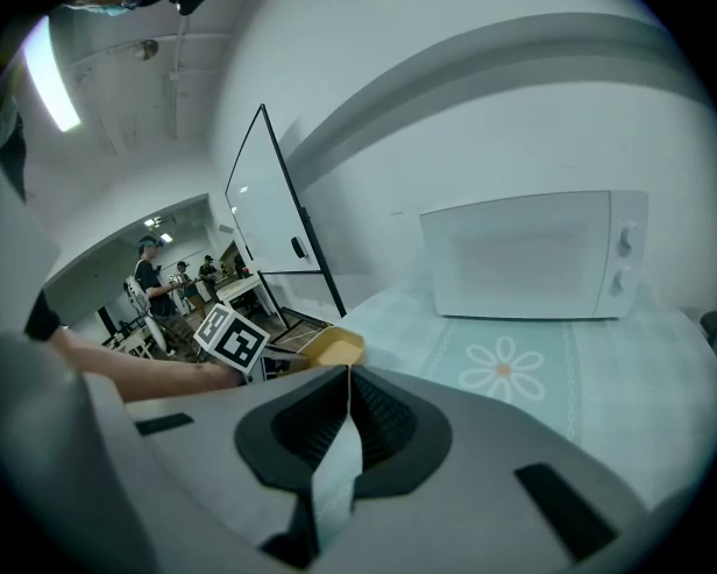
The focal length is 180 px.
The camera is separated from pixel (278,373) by 10.3 inches.
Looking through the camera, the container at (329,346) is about 14.8 inches away.
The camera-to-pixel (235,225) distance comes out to 80.5 inches.
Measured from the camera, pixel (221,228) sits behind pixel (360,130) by 56.9 inches.
